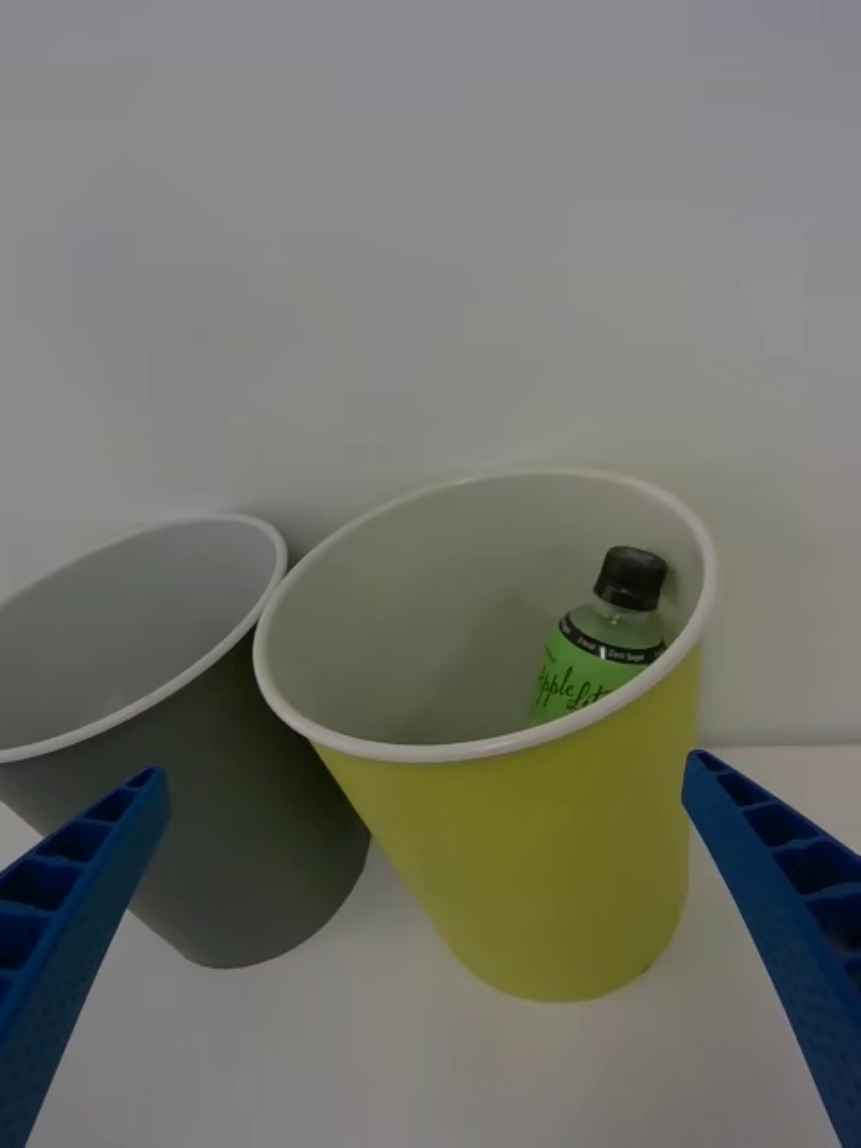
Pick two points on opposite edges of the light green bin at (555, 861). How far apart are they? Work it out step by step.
Actual size ≈ 26.1 cm
Opposite edges: (451, 948), (500, 476)
Size in pixels = √((500 - 451)² + (948 - 476)²) = 475 px
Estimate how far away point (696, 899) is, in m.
0.40
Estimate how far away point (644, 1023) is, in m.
0.36
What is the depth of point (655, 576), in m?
0.33
